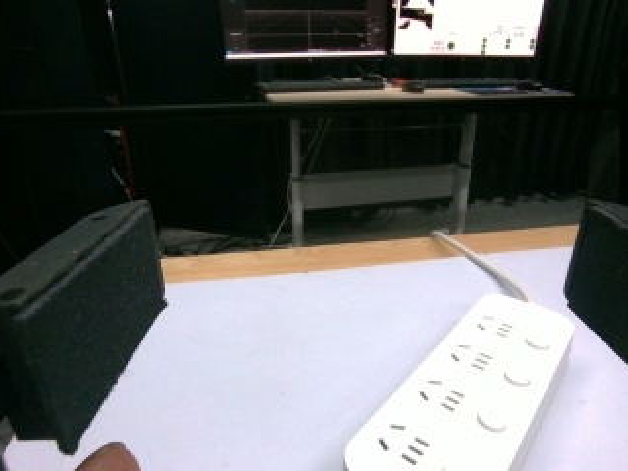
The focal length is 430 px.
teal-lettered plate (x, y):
no teal-lettered plate in view
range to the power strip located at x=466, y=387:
0.25 metres
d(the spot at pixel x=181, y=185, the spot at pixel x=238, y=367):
1.86 metres
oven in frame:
N
